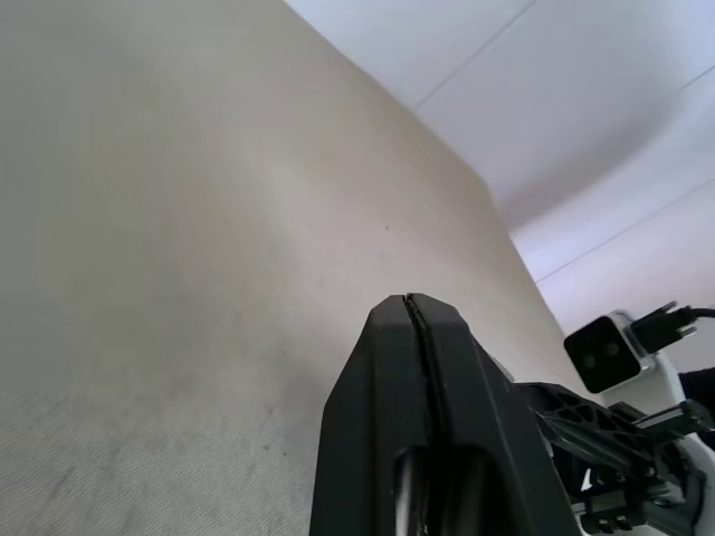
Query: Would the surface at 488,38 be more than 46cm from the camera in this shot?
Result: Yes
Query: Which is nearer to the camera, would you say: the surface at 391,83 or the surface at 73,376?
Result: The surface at 73,376
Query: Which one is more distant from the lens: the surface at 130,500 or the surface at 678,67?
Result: The surface at 678,67
